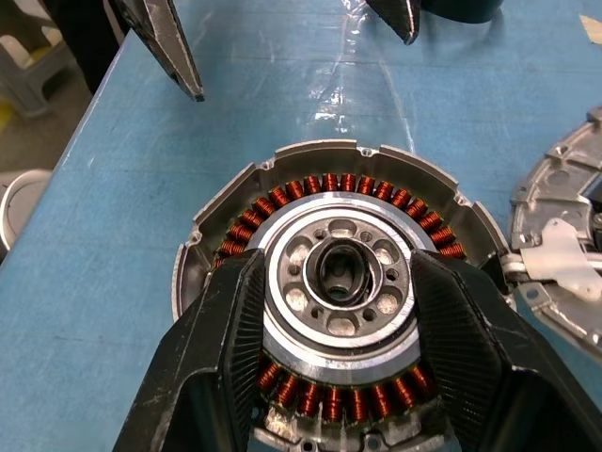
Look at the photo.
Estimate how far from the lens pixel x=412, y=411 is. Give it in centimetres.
8.5 cm

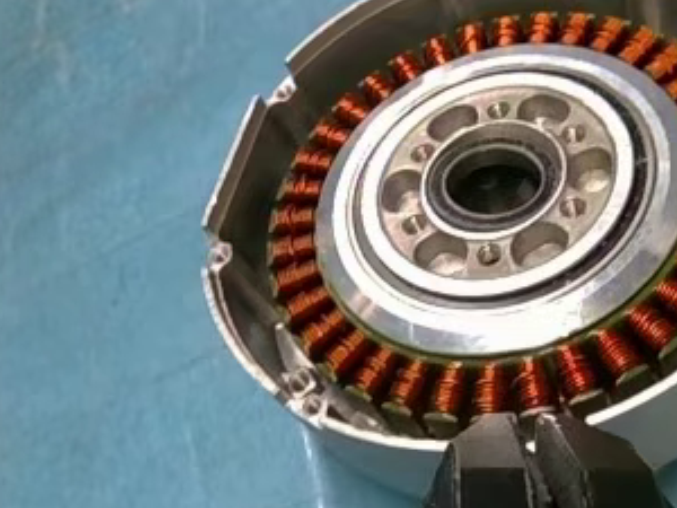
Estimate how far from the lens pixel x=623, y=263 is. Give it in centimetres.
11.9 cm

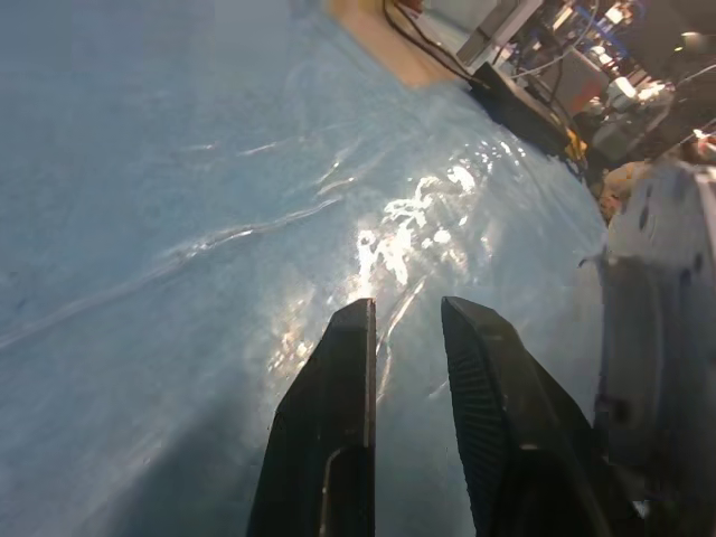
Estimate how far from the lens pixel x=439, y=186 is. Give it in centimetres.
31.0 cm

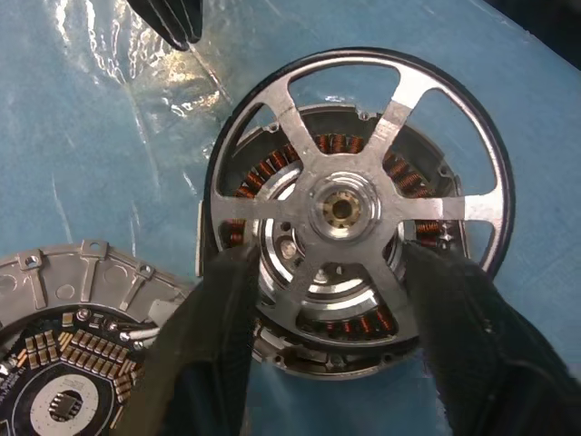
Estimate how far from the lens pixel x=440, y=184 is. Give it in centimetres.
11.1 cm

